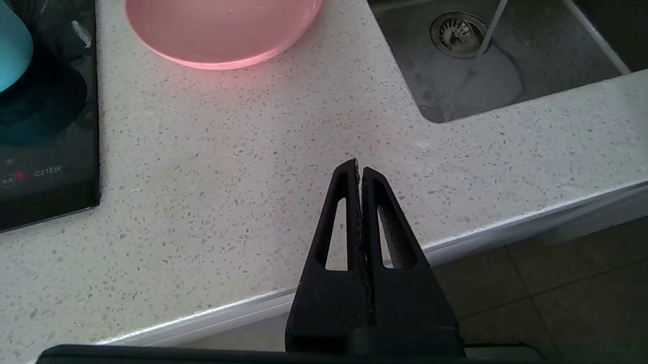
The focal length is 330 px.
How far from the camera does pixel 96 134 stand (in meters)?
0.292

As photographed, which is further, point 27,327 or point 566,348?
point 566,348

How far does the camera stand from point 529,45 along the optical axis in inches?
24.70

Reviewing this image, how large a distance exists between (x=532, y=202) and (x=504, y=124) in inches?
2.98

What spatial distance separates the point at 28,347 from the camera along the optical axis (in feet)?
0.770

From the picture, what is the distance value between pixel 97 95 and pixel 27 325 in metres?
0.201

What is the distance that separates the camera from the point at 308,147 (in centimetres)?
28.9

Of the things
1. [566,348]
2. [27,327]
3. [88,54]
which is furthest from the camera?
[566,348]

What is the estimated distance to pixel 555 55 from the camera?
0.606m

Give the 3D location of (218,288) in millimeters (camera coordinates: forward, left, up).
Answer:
(248, 80, -77)

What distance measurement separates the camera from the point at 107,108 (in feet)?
0.993

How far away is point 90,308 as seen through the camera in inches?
9.59

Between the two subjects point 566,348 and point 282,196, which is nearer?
point 282,196

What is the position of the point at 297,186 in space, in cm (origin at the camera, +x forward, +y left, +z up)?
(27.6, 2.3, 0.0)

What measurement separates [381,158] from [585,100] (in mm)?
205

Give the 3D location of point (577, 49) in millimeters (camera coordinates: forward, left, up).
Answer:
(602, -470, 256)

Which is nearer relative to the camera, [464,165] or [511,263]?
[464,165]

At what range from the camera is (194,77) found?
31.6 cm

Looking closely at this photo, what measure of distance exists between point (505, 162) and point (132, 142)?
32.9 centimetres

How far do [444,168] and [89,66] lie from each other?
1.141 feet

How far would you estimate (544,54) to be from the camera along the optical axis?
2.003 ft

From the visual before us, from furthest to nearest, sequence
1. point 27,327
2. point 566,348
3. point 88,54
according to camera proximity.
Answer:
point 566,348 > point 88,54 > point 27,327

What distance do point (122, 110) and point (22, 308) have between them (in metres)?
0.176
